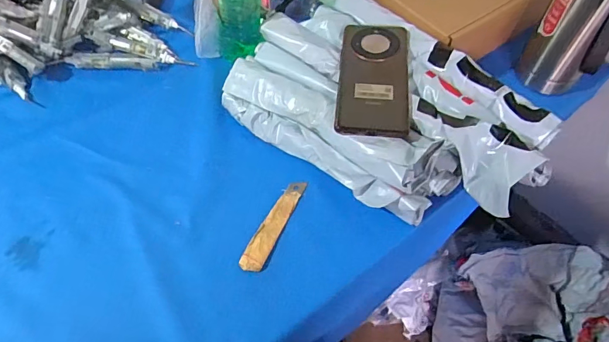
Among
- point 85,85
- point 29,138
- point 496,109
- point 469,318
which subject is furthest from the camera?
point 469,318

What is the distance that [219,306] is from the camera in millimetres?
392

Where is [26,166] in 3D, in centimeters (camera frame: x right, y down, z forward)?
(-30.6, -0.5, 46.8)

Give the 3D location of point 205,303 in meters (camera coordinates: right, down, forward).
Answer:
(-0.092, 0.122, 0.394)

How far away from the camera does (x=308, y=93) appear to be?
475mm

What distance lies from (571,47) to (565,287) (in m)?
0.46

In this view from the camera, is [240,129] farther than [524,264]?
No

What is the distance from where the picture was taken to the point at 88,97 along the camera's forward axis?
533 mm

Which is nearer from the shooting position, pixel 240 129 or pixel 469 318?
pixel 240 129

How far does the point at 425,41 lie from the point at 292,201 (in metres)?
0.24

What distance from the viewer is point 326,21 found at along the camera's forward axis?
53.1 cm

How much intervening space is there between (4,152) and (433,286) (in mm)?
876

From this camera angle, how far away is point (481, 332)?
2.846 ft

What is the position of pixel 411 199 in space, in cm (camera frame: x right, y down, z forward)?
(10.6, 2.8, 42.3)

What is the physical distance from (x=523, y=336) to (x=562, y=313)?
0.08 meters

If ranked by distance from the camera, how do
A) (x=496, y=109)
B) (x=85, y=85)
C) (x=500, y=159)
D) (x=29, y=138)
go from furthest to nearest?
(x=85, y=85)
(x=29, y=138)
(x=496, y=109)
(x=500, y=159)

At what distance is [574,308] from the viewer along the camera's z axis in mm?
784

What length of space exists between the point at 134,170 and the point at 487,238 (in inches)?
30.14

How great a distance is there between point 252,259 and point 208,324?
0.07 meters

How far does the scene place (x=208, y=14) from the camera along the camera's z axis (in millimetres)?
553

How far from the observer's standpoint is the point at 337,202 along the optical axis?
0.45 metres

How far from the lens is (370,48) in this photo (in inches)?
19.30

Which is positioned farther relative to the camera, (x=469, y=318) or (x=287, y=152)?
(x=469, y=318)
